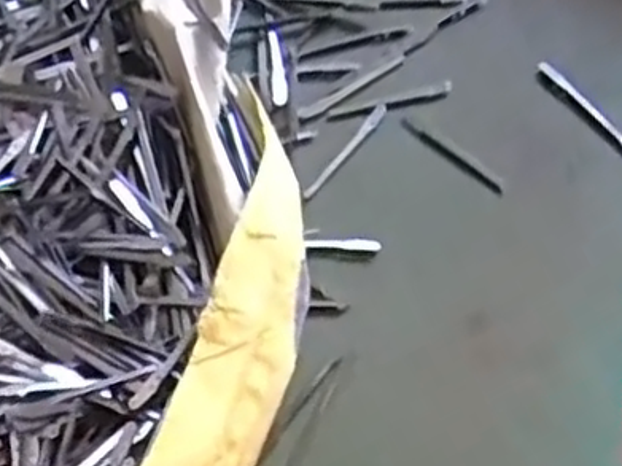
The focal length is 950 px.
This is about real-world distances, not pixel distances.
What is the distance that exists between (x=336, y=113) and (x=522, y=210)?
0.111m

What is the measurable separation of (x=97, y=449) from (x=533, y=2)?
0.355m

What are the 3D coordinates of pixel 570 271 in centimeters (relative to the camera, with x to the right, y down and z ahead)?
(12.9, 2.0, 48.3)

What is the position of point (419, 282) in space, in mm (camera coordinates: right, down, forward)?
(54, 26, 480)

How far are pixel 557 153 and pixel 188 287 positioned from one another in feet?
0.684

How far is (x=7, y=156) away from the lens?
1.522 ft

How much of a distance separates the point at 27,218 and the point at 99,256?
4.1 centimetres

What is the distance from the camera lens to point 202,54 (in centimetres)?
49.7

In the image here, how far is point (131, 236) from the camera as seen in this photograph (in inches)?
17.73

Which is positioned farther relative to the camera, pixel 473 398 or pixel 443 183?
pixel 443 183

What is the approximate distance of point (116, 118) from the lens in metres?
0.484

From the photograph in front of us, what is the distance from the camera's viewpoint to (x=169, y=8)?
1.649 feet

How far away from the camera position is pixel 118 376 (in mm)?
423

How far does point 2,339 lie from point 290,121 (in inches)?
7.72

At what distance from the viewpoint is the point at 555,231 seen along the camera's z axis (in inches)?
19.40

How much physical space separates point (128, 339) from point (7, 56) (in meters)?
0.182

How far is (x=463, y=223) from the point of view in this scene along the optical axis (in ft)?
1.619

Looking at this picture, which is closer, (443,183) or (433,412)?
(433,412)

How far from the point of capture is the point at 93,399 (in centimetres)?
41.8

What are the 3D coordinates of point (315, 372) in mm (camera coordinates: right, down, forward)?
(2, 68, 452)
